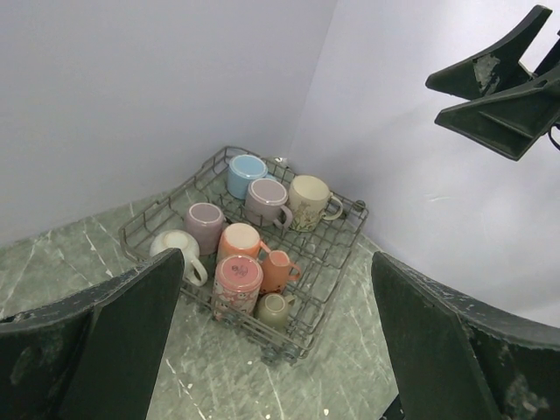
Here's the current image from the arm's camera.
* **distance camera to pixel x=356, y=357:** 69.4 centimeters.
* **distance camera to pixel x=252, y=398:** 59.0 centimeters.
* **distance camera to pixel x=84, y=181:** 71.5 centimeters.
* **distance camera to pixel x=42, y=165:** 63.4 centimeters.
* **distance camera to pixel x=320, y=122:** 99.9 centimeters.
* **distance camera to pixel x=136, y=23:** 58.0 centimeters.
